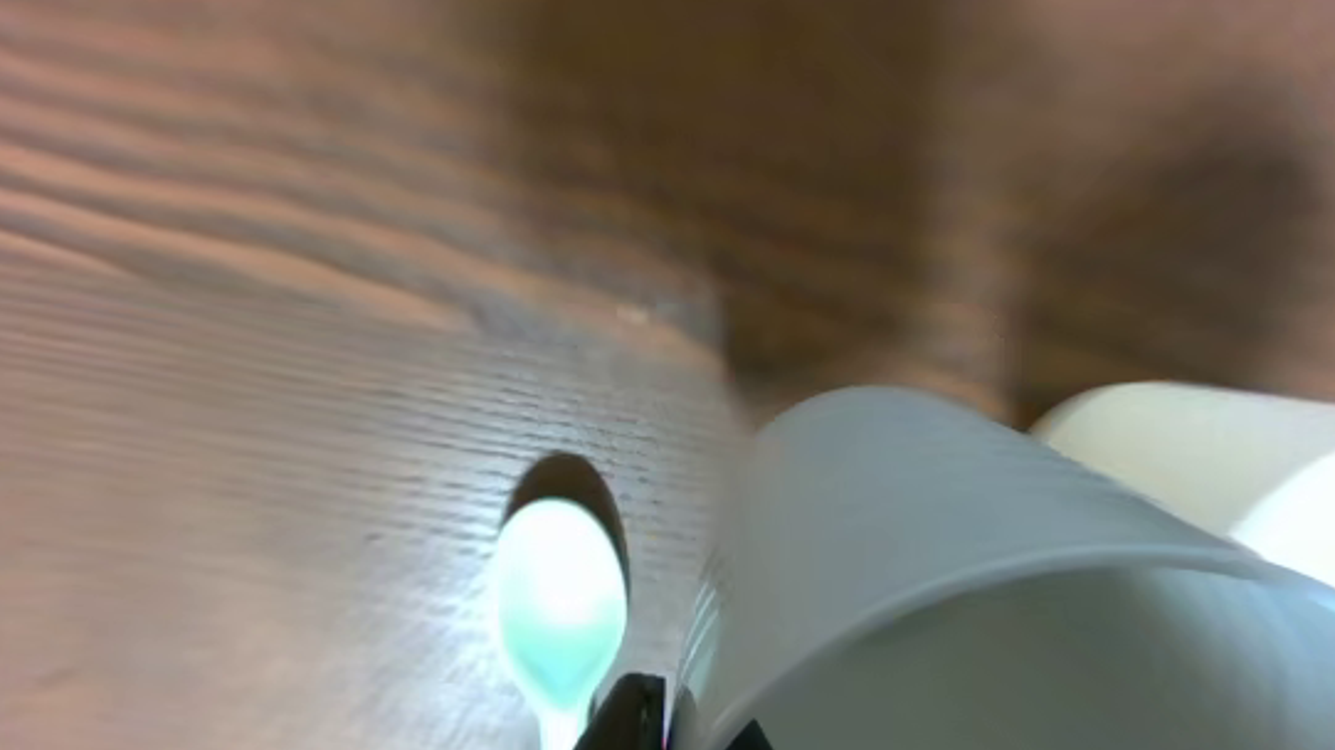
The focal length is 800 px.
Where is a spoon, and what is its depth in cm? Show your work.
Pixel: (553, 568)
Edge pixels: (500, 649), (621, 637)
Span in the image = √((621 − 500)² + (649 − 637)²) = 122 px
Physical span ≈ 3.1 cm
Depth = focal length × physical span / span in the image = 800 × 3.1 / 122 = 20.3 cm
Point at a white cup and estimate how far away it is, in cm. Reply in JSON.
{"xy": [1042, 682], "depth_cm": 13.2}
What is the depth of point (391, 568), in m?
0.205
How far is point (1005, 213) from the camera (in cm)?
19.2
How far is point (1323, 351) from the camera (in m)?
0.207
